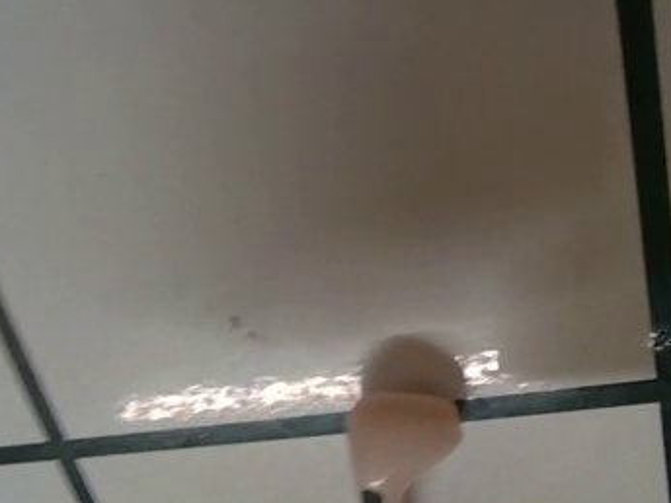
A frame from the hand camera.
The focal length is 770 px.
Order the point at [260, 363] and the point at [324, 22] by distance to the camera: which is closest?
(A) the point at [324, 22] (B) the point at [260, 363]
A
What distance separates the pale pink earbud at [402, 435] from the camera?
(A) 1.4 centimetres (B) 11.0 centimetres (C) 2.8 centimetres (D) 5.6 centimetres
B
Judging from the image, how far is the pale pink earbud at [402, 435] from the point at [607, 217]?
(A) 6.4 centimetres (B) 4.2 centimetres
B
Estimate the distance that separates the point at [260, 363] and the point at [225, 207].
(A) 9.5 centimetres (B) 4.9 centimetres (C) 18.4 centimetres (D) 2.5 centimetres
D
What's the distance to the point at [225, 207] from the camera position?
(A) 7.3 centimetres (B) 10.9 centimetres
B
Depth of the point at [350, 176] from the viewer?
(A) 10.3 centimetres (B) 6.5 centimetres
A
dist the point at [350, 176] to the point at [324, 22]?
2.0 centimetres
